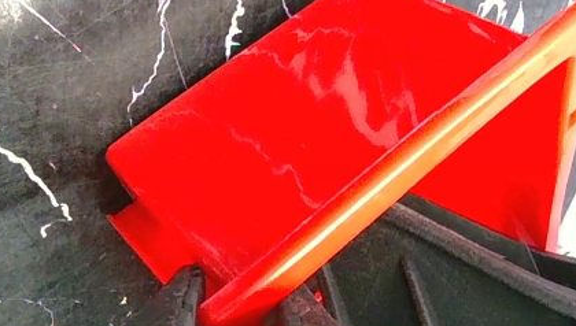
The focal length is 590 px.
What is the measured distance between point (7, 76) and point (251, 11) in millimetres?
78

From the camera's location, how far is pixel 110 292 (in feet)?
0.64

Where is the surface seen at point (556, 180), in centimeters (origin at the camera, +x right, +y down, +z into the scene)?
(8.1, 0.6, 18.5)

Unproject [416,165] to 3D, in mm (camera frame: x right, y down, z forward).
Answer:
(28, 1, 132)

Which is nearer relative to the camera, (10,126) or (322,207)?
(322,207)

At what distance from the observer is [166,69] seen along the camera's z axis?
17.4 cm

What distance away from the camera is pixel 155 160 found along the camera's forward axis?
0.524 feet

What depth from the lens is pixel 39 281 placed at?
0.566 feet

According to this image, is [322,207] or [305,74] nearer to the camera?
[322,207]

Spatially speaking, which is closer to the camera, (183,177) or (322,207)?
(322,207)

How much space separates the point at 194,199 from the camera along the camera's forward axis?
0.15 m

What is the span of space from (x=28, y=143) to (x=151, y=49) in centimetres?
4.3

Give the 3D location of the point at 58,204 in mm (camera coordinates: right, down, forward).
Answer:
(-67, 12, 167)

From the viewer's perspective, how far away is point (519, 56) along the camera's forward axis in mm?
142

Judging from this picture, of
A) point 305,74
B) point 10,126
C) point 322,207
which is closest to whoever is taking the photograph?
point 322,207

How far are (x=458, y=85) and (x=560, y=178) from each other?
0.192ft

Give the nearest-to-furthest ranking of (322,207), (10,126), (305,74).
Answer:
(322,207) → (10,126) → (305,74)

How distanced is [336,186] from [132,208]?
0.07 metres

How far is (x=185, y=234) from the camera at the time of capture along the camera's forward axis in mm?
142

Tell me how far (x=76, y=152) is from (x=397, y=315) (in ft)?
0.32

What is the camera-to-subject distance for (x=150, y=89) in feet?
0.57

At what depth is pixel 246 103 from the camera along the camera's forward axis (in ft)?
0.55

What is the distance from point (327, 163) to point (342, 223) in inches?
0.97
